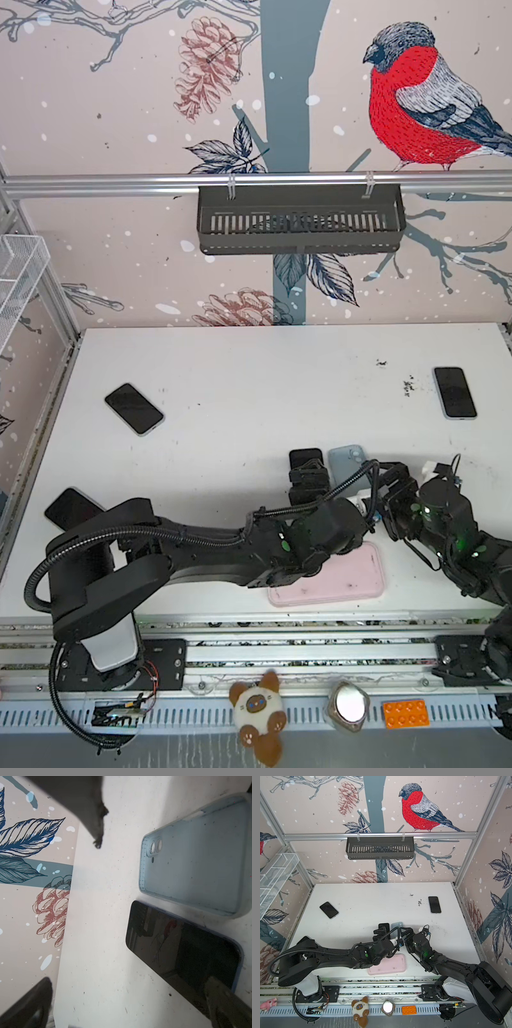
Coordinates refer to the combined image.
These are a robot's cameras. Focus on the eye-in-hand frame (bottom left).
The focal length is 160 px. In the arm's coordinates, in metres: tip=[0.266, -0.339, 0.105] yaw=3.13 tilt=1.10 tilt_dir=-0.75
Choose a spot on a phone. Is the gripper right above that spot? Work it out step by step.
Phone: pixel (183, 949)
Where the gripper would land: (207, 963)
Error right in the picture: about -0.024 m
Error up in the picture: about 0.009 m
Picture right, in the arm's axes = (cos(yaw), sin(yaw)) = (cos(3.13), sin(3.13)) = (-1.000, 0.012)
Picture up, in the arm's axes = (-sin(yaw), cos(yaw)) = (-0.012, -1.000)
Move = error right * picture right + error up * picture up = -0.024 * (-1.000, 0.012) + 0.009 * (-0.012, -1.000) = (0.024, -0.009) m
Goal = tip + move = (0.266, -0.339) + (0.024, -0.009) = (0.290, -0.348) m
Distance to move = sqrt(0.024^2 + (-0.009)^2) = 0.026 m
Lined up (within 0.02 m)? 0.026 >= 0.02, so no
